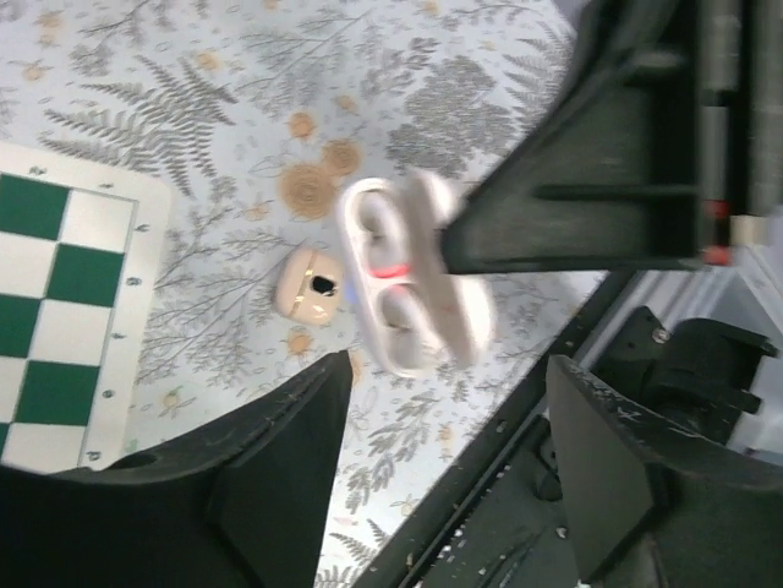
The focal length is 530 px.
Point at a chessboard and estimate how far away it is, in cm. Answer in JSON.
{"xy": [49, 221], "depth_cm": 32.9}
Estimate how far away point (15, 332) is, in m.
0.310
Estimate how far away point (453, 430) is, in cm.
42.6
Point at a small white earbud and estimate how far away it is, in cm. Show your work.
Position in the image: (381, 217)
Edge pixels: (377, 191), (392, 277)
Apparent size = √((392 − 377)² + (277 − 191)²) = 87 px
Physical size ≈ 2.8 cm
Distance from the camera = focal length × physical size ÷ apparent size = 530 × 2.8 ÷ 87 = 17.1 cm
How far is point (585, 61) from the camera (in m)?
0.186
